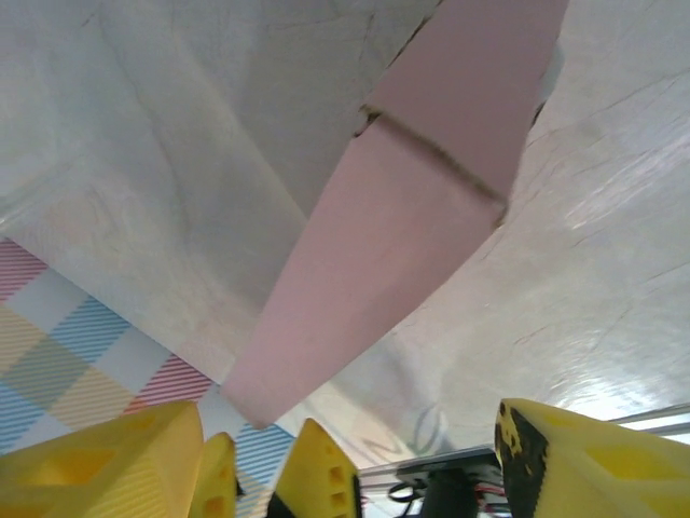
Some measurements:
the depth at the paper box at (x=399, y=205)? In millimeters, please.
Maybe 78 mm.
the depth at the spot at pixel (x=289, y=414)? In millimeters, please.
Maybe 626 mm.
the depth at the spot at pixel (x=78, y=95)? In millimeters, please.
Maybe 326 mm.
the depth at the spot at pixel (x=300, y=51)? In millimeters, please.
Maybe 214 mm.
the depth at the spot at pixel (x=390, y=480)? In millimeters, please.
Maybe 613 mm.
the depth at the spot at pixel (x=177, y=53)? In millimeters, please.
Maybe 253 mm.
